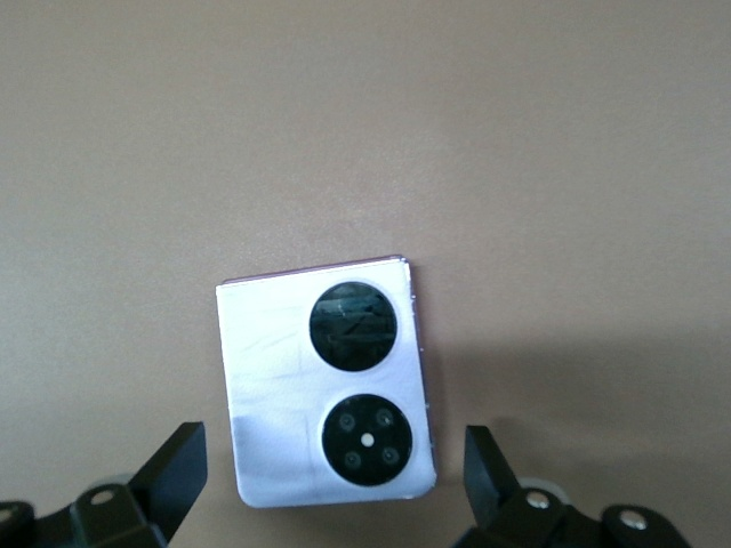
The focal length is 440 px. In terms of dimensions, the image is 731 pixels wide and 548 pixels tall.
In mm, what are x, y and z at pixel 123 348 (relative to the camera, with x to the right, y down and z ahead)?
(-109, 32, 196)

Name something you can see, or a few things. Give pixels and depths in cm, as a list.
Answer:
- lilac-white flip phone (328,391): 16.2 cm

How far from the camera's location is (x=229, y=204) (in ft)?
0.635

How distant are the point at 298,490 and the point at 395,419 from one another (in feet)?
0.150

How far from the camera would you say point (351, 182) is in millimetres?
186

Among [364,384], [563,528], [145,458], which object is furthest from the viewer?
[145,458]

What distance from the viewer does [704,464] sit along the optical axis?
0.514 feet

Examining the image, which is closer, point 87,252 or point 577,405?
point 577,405

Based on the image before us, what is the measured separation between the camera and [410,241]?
0.591 ft

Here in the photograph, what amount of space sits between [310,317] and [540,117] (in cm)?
12.1

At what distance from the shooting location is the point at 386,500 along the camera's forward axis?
0.569ft

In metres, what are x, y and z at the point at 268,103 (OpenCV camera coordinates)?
(-0.044, -0.076, 0.194)

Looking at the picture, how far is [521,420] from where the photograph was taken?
168 millimetres

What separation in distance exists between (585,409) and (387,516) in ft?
0.284

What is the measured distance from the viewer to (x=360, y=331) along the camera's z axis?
160 mm

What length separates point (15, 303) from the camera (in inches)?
8.11

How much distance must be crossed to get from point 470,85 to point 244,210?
0.356 feet

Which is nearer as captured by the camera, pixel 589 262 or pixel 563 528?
pixel 563 528
